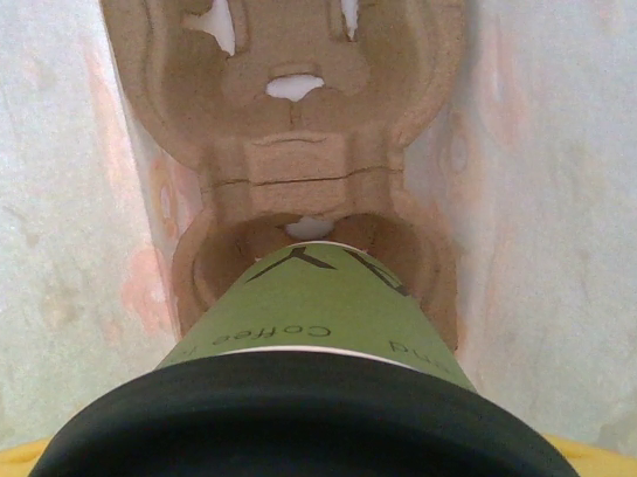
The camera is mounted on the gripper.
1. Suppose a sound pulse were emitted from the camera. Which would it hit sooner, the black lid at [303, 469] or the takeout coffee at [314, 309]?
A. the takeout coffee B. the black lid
B
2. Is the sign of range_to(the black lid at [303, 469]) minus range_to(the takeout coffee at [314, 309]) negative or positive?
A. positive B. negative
B
